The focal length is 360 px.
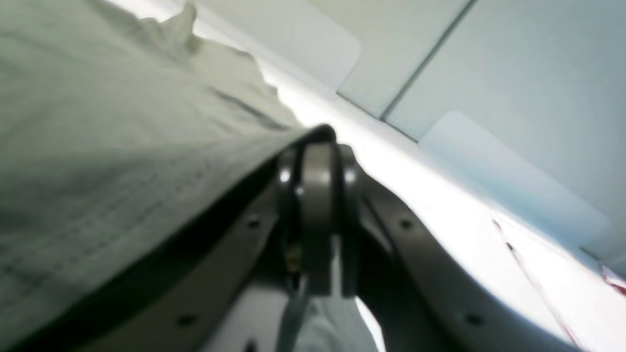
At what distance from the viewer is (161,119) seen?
0.310 m

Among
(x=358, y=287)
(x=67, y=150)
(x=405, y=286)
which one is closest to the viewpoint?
(x=405, y=286)

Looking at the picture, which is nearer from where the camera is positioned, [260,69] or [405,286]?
[405,286]

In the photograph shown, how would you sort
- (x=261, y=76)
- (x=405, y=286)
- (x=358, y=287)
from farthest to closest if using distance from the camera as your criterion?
(x=261, y=76), (x=358, y=287), (x=405, y=286)

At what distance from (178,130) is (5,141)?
121 mm

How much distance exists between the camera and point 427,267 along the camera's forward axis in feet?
0.225

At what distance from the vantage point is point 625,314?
2.015ft

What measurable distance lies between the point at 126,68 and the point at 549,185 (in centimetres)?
82.2

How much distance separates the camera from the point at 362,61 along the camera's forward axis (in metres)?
0.670

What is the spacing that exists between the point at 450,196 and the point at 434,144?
17.8cm

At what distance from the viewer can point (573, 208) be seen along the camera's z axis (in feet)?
2.612

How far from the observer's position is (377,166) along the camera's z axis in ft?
1.714

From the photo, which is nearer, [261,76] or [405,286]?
[405,286]

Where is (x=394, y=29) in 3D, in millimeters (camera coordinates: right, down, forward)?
(143, -253, 636)

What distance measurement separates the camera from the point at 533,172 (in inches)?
29.80

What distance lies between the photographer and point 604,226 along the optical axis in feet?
2.678

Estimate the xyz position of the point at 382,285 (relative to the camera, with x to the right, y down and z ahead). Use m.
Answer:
(0.016, 0.025, 0.081)

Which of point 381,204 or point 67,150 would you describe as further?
point 67,150

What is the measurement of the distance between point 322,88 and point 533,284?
463 millimetres

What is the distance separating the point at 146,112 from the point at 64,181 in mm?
129

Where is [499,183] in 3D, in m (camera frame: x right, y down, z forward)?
(0.411, 0.018, 0.777)

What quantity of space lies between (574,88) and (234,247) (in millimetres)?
796

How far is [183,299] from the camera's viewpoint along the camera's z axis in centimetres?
6.2
